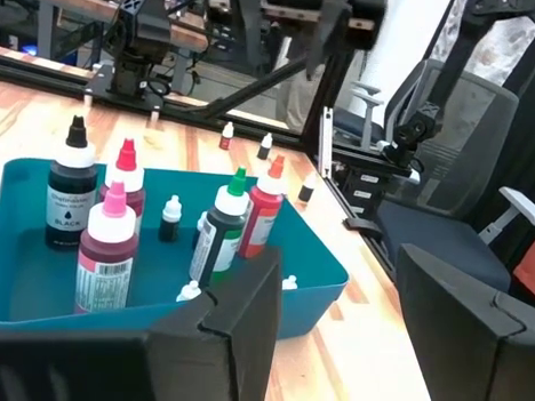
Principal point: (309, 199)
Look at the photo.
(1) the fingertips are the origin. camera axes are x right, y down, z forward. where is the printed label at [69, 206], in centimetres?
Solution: (-21.2, -1.3, 20.0)
